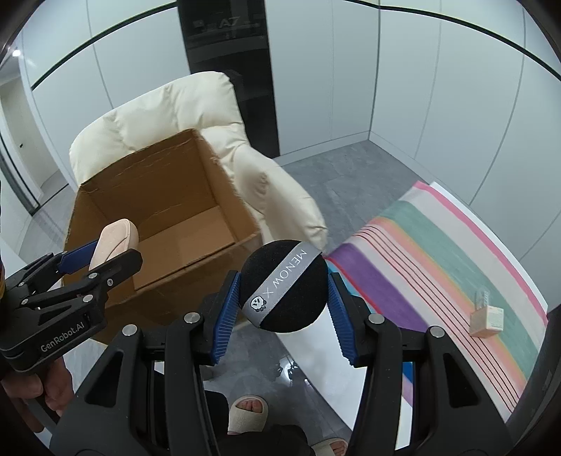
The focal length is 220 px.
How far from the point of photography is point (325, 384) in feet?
0.777

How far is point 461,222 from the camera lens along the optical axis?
1.274 ft

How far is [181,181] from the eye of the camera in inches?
17.19

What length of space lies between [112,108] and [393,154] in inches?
66.12

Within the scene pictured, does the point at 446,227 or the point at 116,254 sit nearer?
the point at 116,254

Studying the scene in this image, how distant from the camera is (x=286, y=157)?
1300 mm

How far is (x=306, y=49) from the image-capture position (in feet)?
2.746

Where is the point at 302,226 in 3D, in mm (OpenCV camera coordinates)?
(35, 9, 368)

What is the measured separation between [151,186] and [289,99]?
2.952ft

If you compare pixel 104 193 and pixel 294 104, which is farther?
pixel 294 104

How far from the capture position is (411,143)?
1.139 metres

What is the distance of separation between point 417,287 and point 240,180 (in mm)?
449

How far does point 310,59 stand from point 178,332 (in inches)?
48.01

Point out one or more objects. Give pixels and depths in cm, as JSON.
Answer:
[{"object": "striped tabletop", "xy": [438, 253], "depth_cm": 34.9}]

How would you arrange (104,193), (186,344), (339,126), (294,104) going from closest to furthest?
(186,344) < (104,193) < (294,104) < (339,126)

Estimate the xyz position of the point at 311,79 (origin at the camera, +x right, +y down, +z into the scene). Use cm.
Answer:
(16.1, -76.2, 98.0)

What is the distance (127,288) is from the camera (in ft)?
1.151

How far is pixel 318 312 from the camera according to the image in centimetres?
10.9
